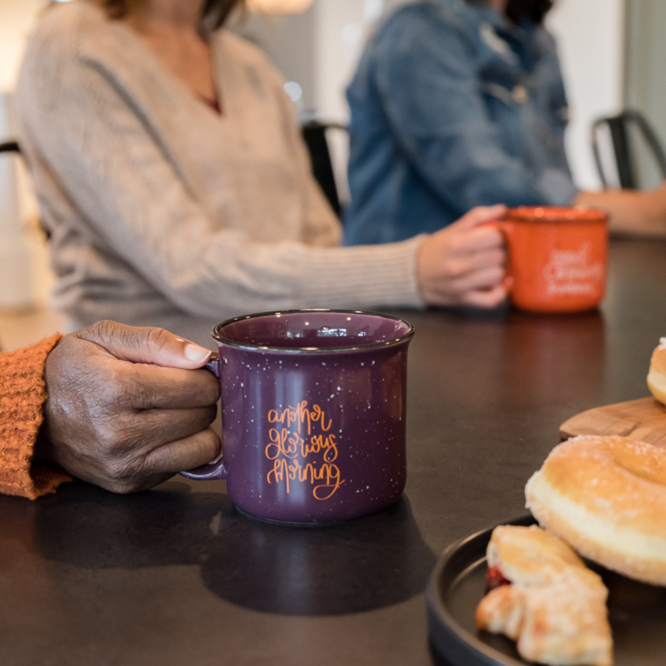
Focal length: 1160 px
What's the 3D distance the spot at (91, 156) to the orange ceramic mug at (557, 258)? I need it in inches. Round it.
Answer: That's roughly 17 in.
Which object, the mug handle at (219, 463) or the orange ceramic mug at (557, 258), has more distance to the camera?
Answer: My answer is the orange ceramic mug.
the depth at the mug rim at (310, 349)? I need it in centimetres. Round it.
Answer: It's roughly 52 cm from the lens.
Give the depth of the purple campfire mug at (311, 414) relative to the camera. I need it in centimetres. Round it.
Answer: 52 cm, roughly.
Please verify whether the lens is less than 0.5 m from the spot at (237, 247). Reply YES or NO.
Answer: NO.
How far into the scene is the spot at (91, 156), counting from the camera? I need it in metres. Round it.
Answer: 1.09 m.
